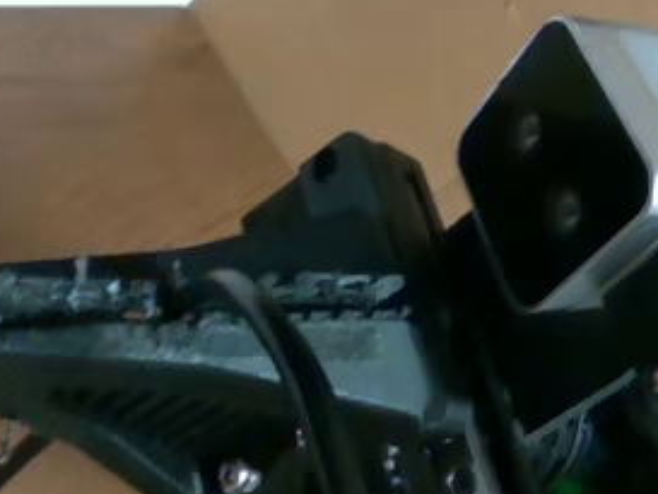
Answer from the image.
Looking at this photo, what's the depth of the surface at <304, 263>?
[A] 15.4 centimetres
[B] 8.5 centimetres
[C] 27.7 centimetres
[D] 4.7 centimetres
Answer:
A
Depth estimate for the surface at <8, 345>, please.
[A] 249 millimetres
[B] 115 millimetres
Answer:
B
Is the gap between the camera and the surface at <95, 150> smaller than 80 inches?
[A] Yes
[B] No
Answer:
A
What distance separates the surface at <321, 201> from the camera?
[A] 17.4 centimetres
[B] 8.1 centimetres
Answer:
A
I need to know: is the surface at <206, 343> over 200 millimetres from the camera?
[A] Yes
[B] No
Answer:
B
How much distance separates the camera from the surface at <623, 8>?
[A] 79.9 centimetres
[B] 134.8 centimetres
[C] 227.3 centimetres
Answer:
A
